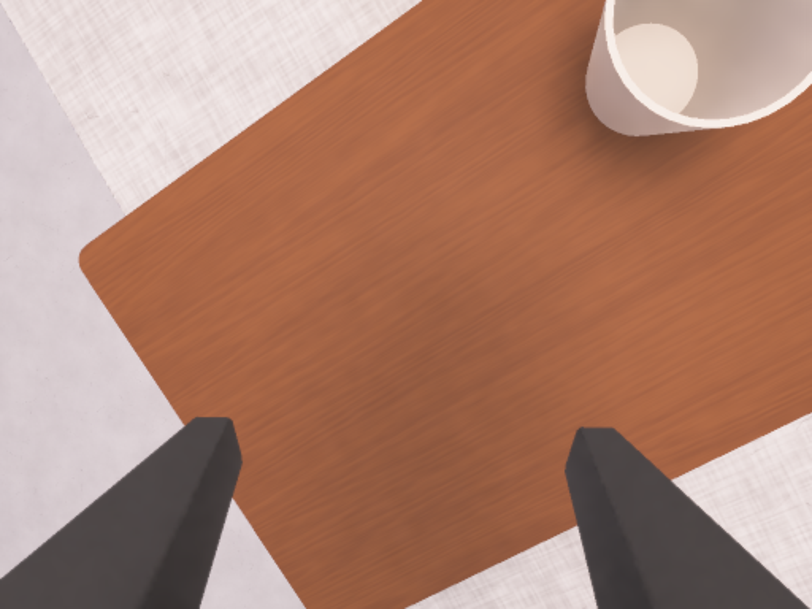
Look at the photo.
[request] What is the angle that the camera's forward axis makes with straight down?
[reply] 11 deg
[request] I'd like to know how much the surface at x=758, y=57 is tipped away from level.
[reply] 82 deg
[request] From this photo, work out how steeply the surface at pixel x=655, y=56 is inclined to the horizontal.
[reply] 0 deg
